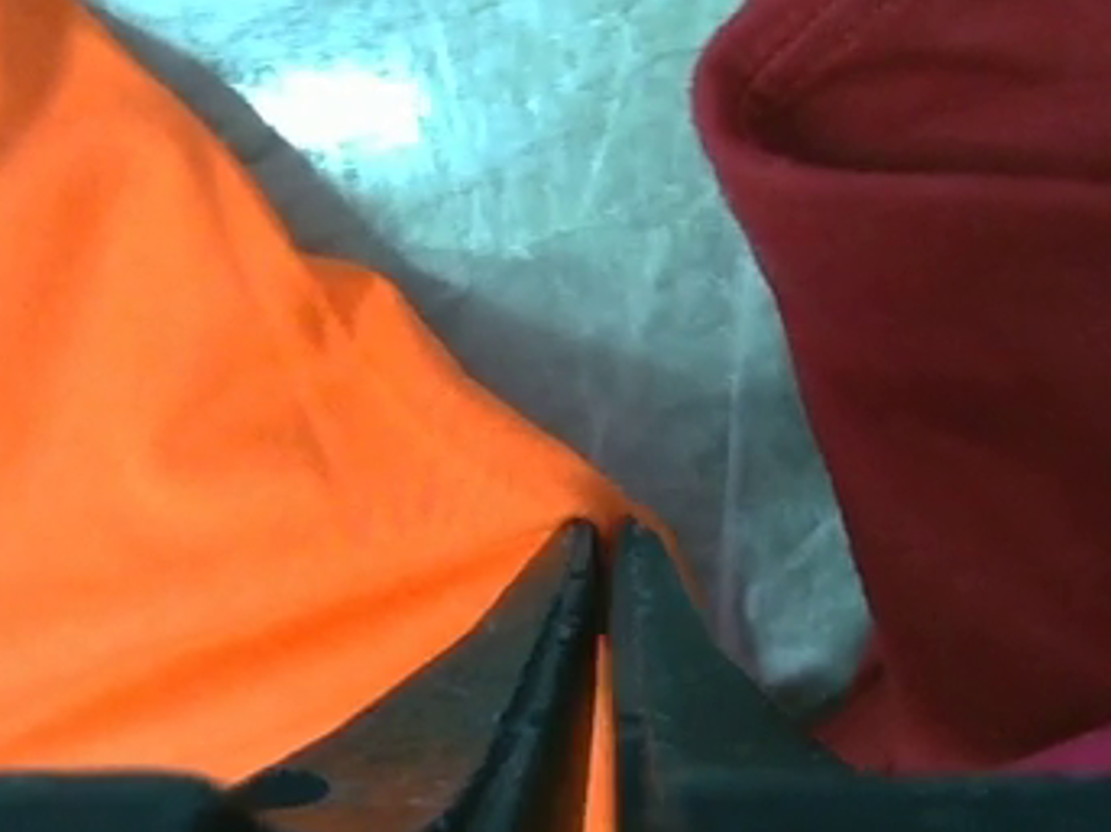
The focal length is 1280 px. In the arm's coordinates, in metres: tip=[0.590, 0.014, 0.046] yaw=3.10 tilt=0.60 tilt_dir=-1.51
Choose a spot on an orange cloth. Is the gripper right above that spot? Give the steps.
Orange cloth: at (1, 458)
Spot straight below the gripper: (606, 550)
Gap right in the picture ≈ -0.079 m
Gap up in the picture ≈ 0.007 m
Picture right, in the arm's axes = (cos(yaw), sin(yaw)) = (cos(3.10), sin(3.10)) = (-0.999, 0.042)
Picture up, in the arm's axes = (-sin(yaw), cos(yaw)) = (-0.042, -0.999)
Move = gap right · picture right + gap up · picture up = -0.079 · (-0.999, 0.042) + 0.007 · (-0.042, -0.999) = (0.079, -0.010) m
New position = tip + move = (0.590, 0.014) + (0.079, -0.010) = (0.669, 0.004) m
Length of the move = √(0.079² + (-0.010)²) = 0.080 m
Lined up (within 0.02 m)? 0.080 ≥ 0.02, so no
